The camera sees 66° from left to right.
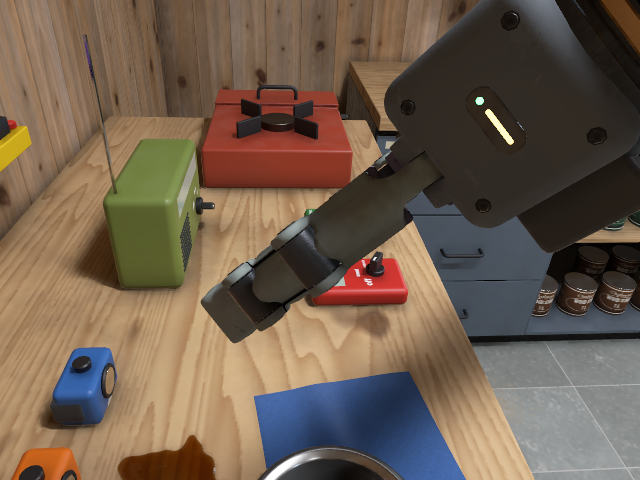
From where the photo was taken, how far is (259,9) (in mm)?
1672

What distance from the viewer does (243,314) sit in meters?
0.188

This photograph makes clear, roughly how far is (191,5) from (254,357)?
1.479 meters

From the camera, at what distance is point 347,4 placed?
1.684 meters

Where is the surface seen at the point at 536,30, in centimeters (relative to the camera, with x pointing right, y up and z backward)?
(5.0, 4.8, -11.5)

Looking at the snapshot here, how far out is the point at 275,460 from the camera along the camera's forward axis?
43.2 centimetres

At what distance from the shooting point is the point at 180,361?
1.731 ft

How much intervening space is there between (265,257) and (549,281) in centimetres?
185.4

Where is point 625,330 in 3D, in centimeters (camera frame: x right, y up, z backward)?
(110.4, -32.7, -179.6)

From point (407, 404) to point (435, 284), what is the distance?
212mm

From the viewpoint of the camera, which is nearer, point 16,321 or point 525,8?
point 525,8

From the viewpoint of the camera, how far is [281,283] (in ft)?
0.555

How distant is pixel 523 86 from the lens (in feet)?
0.396

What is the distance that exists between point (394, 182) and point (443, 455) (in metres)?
0.371

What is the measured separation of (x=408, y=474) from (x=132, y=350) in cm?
31.1

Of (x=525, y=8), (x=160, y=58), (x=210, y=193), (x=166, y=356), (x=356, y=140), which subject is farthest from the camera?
(x=160, y=58)

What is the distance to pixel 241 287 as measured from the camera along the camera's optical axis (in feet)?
0.586

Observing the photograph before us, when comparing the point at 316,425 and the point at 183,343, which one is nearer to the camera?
the point at 316,425

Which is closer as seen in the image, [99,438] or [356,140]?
[99,438]

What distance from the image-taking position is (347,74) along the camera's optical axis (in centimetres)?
180.8

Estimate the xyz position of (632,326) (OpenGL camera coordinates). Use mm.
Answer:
(1139, -315, -1811)

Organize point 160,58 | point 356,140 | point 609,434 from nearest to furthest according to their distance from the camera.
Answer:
1. point 356,140
2. point 609,434
3. point 160,58

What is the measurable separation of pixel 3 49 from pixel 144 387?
56.5 centimetres
